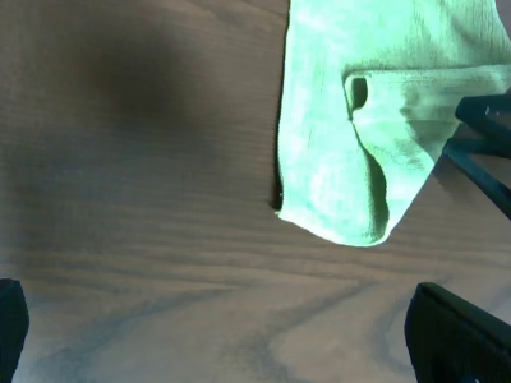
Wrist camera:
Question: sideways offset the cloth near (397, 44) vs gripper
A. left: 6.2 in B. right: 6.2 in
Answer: B

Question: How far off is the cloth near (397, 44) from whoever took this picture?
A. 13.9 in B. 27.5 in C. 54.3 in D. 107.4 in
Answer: A

